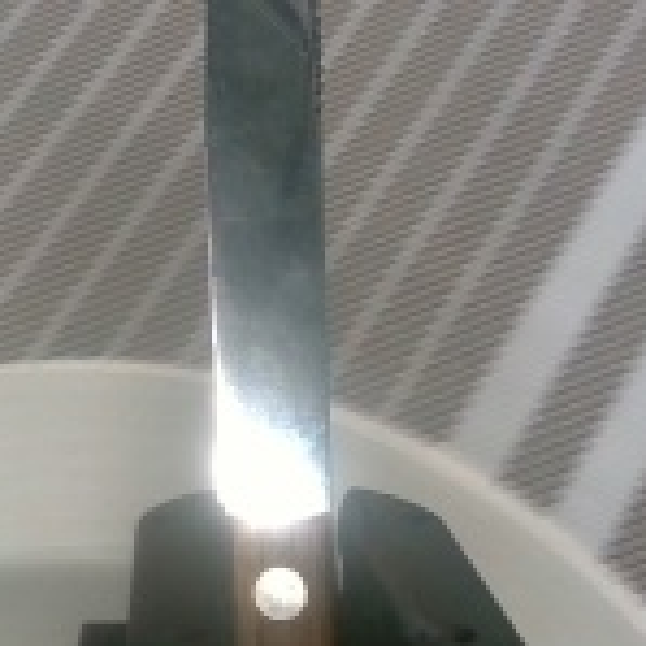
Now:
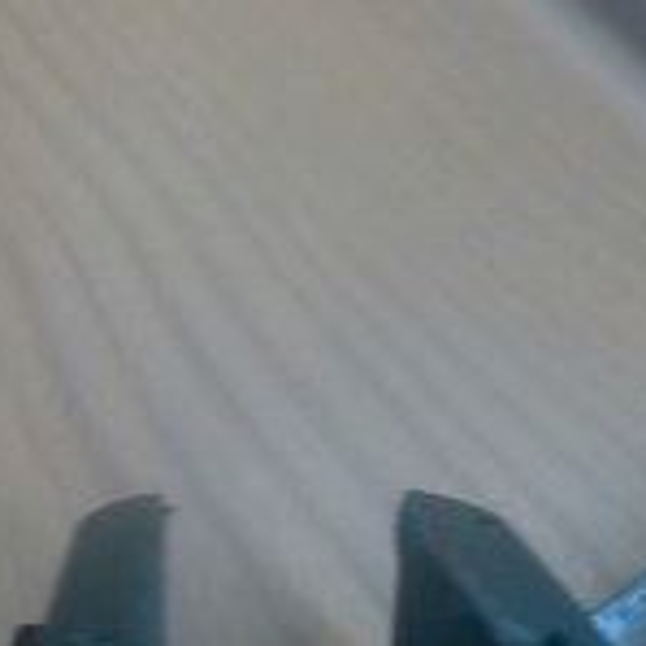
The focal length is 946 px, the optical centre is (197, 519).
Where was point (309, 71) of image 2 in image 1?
out of view
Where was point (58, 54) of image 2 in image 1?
out of view
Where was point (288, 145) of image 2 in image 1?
out of view
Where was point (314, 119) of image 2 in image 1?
out of view
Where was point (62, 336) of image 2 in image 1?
out of view
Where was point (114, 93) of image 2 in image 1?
out of view
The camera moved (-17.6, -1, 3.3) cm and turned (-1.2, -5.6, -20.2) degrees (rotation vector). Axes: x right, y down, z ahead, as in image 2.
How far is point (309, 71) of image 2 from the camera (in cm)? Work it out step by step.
In image 1: out of view, so can't triangulate
Estimated depth ≈ 16.6 cm
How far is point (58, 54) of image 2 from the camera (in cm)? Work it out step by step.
In image 1: out of view, so can't triangulate
Estimated depth ≈ 16.9 cm
